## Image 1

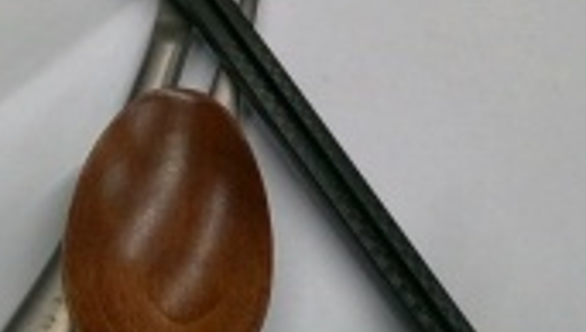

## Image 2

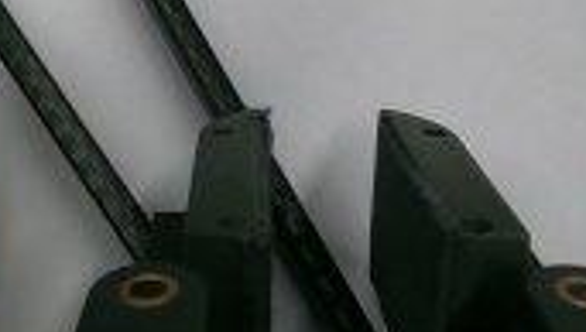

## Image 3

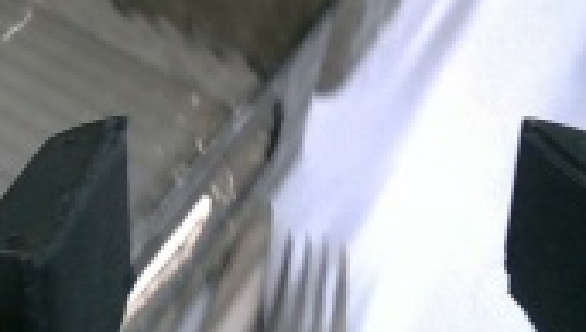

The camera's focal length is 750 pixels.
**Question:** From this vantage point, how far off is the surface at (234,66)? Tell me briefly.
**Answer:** The surface at (234,66) is at a depth of 260 millimeters.

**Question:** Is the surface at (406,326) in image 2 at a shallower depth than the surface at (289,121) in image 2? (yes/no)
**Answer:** yes

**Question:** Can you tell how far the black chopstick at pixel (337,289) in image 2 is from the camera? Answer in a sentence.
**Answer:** The black chopstick at pixel (337,289) in image 2 appears at a camera distance of 96 millimeters.

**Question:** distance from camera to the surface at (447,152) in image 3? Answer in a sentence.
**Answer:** The camera is separated from the surface at (447,152) in image 3 by 276 millimeters.

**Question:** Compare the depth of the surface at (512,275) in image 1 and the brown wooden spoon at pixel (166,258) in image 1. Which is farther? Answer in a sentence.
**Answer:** When the surface at (512,275) in image 1 and the brown wooden spoon at pixel (166,258) in image 1 are compared by camera distance, the farther is the surface at (512,275) in image 1.

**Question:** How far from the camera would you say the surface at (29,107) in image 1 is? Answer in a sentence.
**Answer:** The estimated depth of the surface at (29,107) in image 1 from the camera is 185 millimeters.

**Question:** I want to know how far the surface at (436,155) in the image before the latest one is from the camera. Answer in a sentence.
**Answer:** Along the camera's viewing axis, the surface at (436,155) in the image before the latest one is 87 millimeters out.

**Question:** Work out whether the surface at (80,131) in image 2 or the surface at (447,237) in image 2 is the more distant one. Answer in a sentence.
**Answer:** Between the surface at (447,237) in image 2 and the surface at (80,131) in image 2, the one that lies farther from the camera is the surface at (80,131) in image 2.

